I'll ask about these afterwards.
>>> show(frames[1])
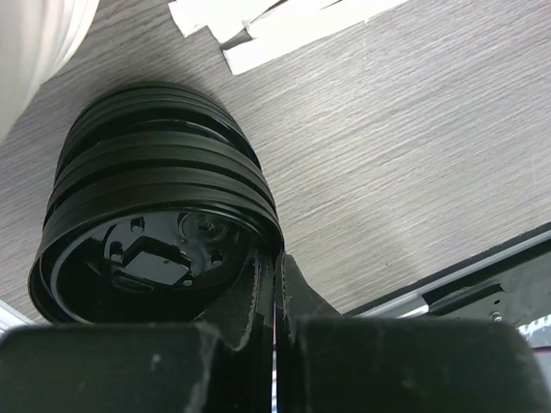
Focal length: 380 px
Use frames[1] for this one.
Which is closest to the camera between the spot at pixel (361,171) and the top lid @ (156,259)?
The top lid @ (156,259)
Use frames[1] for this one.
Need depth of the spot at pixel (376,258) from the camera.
29.1 cm
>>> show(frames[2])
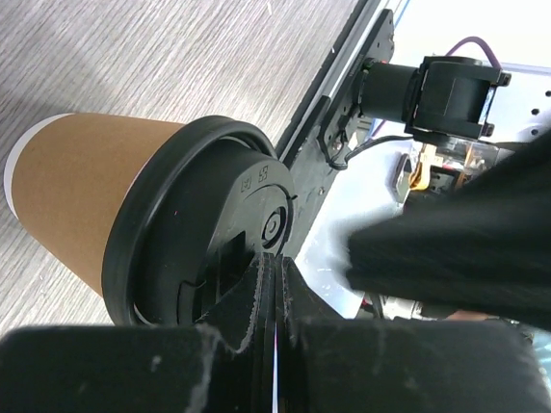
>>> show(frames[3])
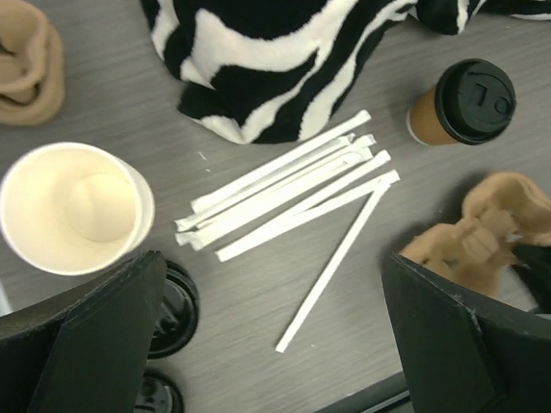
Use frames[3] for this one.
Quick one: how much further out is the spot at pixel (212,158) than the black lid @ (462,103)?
6.3 cm
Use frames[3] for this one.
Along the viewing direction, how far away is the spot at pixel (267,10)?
32.8 cm
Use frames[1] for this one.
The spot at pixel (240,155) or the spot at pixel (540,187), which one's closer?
The spot at pixel (240,155)
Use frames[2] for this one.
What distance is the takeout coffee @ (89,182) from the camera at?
11.9 cm
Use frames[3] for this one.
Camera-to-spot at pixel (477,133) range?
38.1 cm
